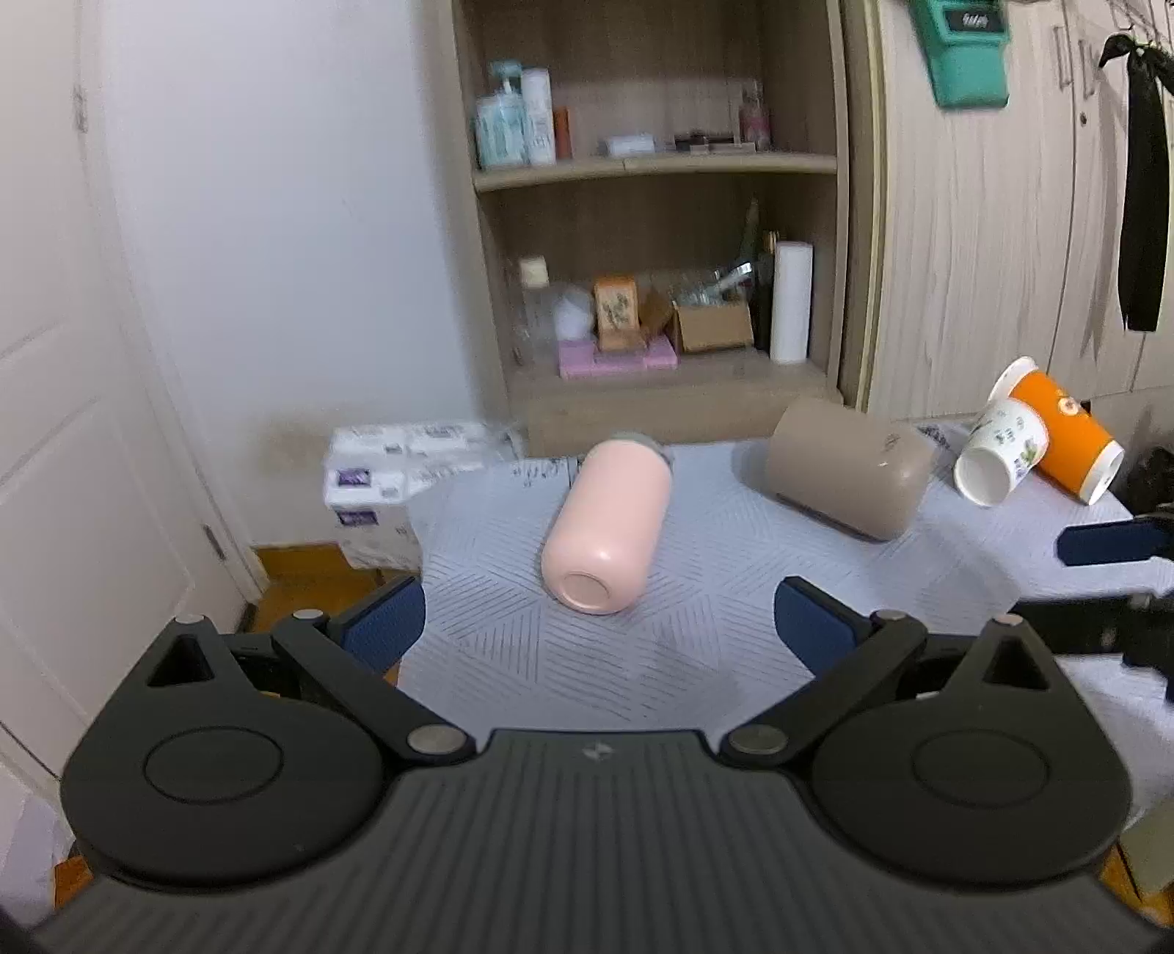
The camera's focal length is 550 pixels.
Prompt: If you cropped inward from the left edge of this photo, which would be cut off first, the taupe cup at pixel <844, 476> or the pink cup at pixel <606, 524>?
Response: the pink cup

Prompt: In the camera's view, should the gripper head left or right to get from the pink cup at pixel <606, 524> to the taupe cup at pixel <844, 476>?
Response: right

Prompt: If the robot kept only the right half of the image, would the orange paper cup at pixel <1065, 439> still be visible?
Response: yes

